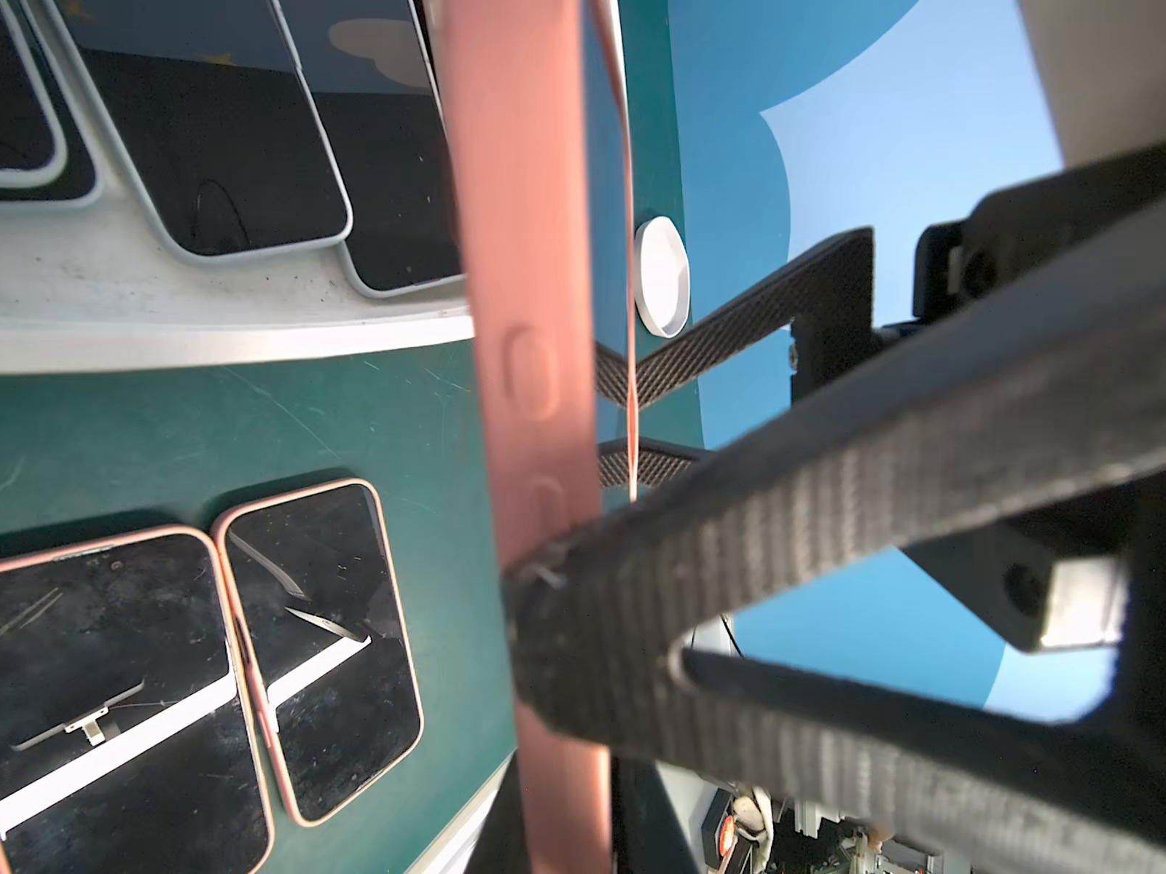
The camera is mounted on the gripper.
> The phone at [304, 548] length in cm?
15.5 centimeters
